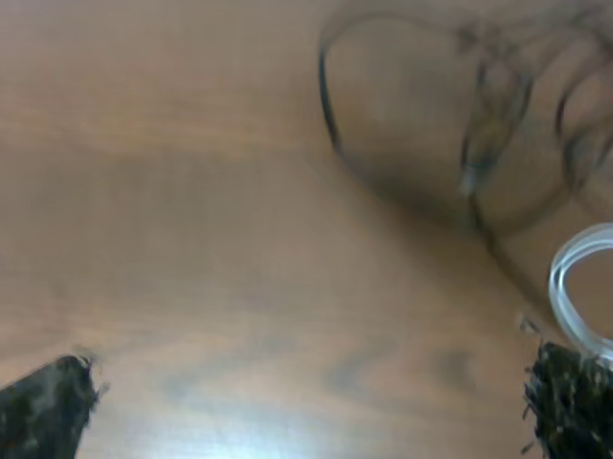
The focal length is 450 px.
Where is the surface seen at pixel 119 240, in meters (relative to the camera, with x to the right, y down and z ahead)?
(-0.171, 0.010, 0.403)

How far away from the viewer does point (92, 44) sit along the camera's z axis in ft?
1.509

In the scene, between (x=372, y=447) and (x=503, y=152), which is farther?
(x=503, y=152)

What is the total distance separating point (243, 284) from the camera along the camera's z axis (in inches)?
15.33

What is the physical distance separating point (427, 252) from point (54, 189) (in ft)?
1.157

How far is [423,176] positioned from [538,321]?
157 mm

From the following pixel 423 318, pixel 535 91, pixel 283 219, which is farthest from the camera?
pixel 535 91

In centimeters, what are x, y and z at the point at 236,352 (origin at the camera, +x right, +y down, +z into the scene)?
(-5.9, 10.4, 37.4)

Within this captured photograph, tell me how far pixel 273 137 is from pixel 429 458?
30.7 centimetres

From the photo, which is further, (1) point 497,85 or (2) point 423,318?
(1) point 497,85

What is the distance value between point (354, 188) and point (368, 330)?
0.128 metres

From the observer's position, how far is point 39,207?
41.4 cm

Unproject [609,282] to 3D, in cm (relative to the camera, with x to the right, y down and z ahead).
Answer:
(25.7, 4.6, 38.0)

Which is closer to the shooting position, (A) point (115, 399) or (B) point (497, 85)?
(A) point (115, 399)

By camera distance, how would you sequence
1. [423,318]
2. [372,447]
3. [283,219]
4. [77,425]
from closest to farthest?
[77,425] < [372,447] < [423,318] < [283,219]

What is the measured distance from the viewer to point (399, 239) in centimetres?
39.6

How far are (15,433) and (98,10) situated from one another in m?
0.519

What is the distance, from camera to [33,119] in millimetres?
439

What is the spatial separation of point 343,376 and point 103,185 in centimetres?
28.1

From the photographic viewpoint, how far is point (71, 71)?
45.2cm

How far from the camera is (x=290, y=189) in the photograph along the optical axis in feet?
1.348

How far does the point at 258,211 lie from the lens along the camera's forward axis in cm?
40.6

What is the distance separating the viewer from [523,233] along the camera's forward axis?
39.4 cm
